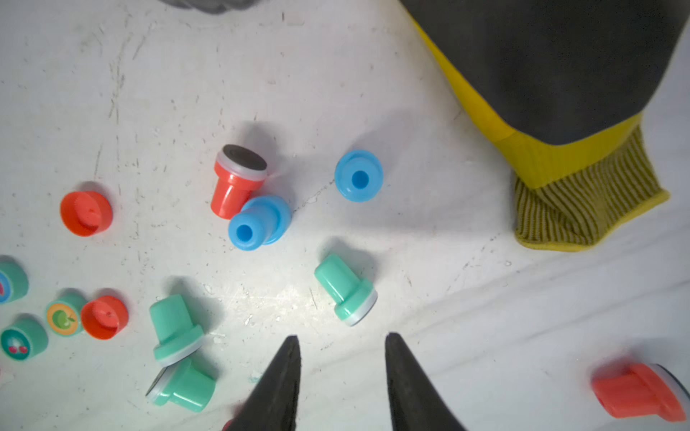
Depth-wise, along the approach, the tipped mint-green stamp located at (345, 289) lies in front of the fingers by 4.1 cm.
